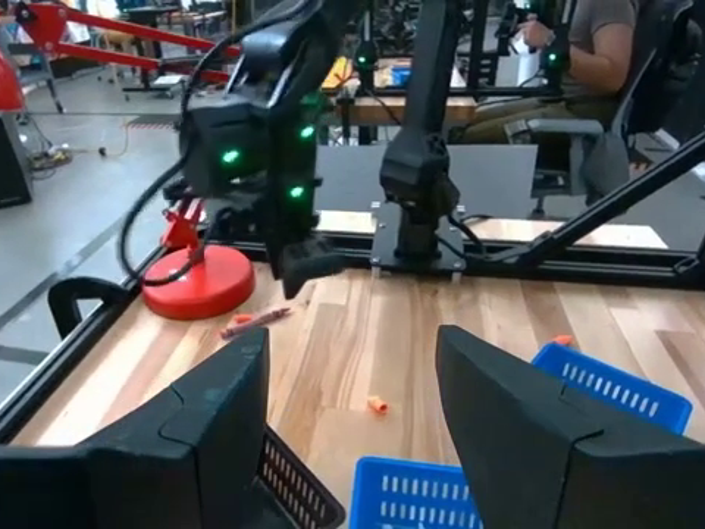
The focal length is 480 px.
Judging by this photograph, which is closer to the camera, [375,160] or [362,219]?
[362,219]

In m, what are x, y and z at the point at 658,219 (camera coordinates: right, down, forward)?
(1.618, -0.237, 2.647)

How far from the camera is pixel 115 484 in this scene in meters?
0.037

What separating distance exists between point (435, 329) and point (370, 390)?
0.417 feet

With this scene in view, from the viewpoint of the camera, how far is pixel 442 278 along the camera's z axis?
2.176 feet

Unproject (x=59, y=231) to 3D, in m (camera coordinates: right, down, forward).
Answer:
(-1.805, -0.204, 2.776)

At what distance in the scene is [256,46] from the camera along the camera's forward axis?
408 mm

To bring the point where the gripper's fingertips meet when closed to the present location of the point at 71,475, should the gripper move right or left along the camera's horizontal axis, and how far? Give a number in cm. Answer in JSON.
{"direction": "left", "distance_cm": 2.2}

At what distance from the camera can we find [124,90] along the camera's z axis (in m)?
5.422

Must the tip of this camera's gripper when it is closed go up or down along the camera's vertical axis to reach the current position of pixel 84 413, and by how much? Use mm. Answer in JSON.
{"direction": "down", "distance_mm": 127}

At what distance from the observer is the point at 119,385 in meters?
0.479

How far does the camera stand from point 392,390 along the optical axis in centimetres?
48.3

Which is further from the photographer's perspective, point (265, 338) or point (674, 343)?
point (674, 343)

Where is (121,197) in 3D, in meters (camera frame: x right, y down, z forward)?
(-1.632, -0.471, 3.224)

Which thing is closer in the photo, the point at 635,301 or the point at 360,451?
the point at 360,451

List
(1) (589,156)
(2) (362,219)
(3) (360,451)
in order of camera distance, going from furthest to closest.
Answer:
1. (1) (589,156)
2. (2) (362,219)
3. (3) (360,451)

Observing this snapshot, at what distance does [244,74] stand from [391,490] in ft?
1.208

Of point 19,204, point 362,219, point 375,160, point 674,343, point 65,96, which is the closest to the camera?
point 674,343

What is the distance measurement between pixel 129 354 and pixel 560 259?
56.5 cm

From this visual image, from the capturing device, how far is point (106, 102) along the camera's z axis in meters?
5.555

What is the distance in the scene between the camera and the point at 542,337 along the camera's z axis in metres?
0.558

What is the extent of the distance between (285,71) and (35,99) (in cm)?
654.8

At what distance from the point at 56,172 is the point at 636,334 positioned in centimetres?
421.9

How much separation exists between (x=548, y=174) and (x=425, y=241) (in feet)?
5.059

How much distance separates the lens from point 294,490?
1.133ft

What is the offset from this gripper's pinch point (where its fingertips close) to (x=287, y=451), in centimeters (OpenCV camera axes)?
(-5.0, 12.1, 24.4)

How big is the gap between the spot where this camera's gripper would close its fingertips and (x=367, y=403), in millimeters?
375
